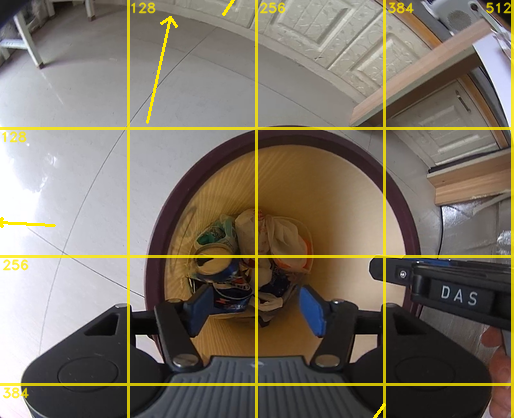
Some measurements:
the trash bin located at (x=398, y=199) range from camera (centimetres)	20.1
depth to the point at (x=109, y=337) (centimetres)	6.5
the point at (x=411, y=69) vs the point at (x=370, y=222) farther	point at (x=411, y=69)
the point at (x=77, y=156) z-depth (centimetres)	54.4
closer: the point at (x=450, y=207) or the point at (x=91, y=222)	point at (x=91, y=222)
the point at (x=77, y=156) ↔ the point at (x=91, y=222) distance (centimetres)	21.7
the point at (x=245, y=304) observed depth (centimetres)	33.6
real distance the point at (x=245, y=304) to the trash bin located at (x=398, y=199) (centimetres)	24.4
